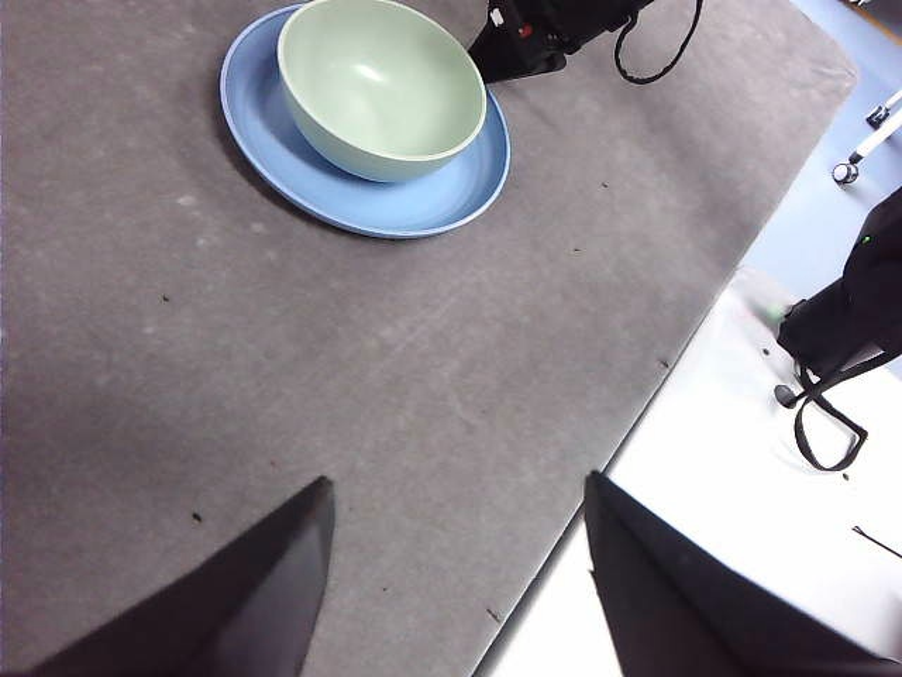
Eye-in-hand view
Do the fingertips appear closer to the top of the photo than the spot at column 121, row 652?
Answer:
yes
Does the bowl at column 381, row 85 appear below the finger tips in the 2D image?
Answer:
no
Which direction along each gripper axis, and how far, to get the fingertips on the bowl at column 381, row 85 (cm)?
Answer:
left 6.2, up 8.1, forward 41.8
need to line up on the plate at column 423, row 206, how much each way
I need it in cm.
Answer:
left 2.8, up 0.1
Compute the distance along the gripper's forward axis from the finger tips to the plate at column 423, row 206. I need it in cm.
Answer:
34.7
